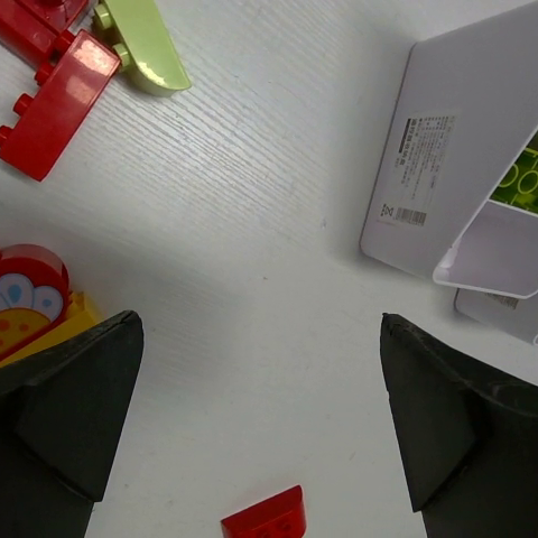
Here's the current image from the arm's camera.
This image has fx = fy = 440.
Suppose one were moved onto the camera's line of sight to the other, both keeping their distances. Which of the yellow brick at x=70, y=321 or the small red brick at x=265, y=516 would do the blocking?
the yellow brick

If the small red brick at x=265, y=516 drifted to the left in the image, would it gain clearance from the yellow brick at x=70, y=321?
no

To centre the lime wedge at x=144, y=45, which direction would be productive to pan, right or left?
left

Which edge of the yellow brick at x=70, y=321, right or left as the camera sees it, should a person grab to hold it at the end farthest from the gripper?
left

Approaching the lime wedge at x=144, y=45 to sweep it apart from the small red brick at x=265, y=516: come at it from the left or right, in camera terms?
right

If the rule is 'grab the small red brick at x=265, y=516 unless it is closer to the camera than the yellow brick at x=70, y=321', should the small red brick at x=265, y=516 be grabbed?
yes

